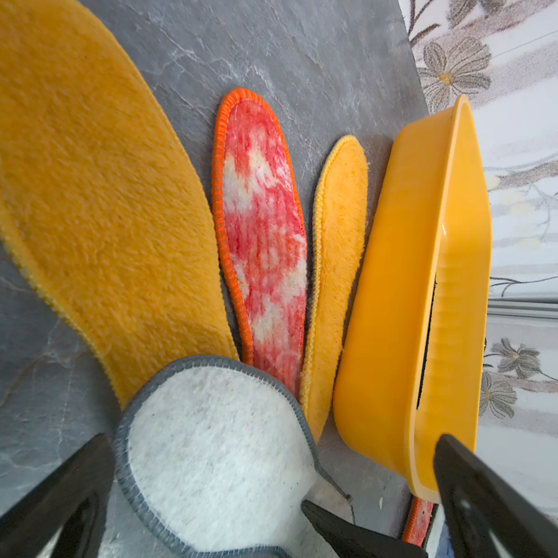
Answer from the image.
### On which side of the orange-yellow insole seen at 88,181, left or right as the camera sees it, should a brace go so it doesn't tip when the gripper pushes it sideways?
left

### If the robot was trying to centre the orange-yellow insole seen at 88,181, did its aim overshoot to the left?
no

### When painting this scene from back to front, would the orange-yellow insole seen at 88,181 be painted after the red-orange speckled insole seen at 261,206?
yes

